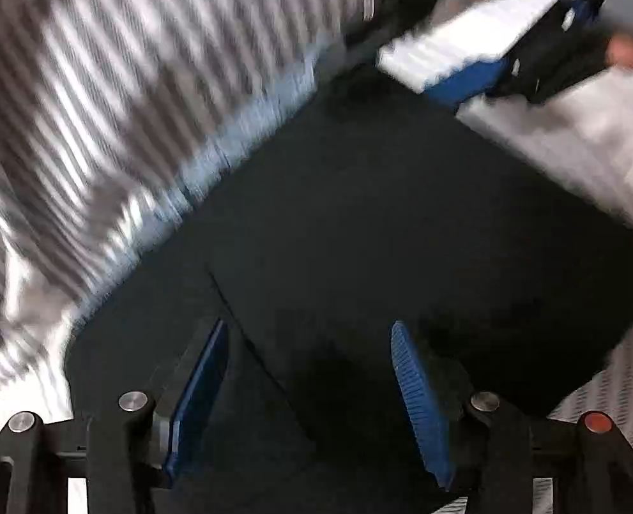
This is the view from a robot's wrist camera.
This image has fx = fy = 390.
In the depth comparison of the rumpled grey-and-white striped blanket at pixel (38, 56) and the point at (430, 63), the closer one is the rumpled grey-and-white striped blanket at pixel (38, 56).
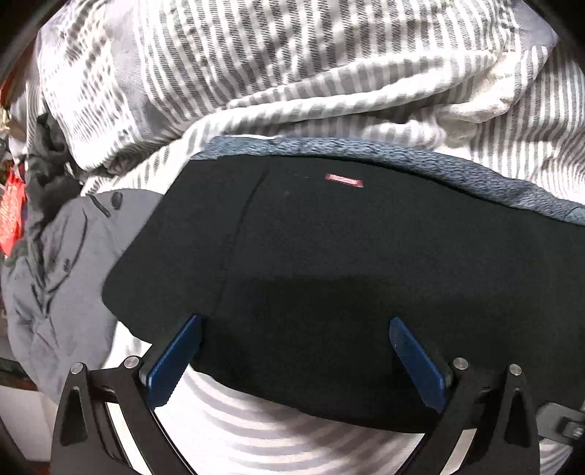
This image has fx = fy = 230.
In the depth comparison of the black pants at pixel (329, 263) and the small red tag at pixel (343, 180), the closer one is the black pants.
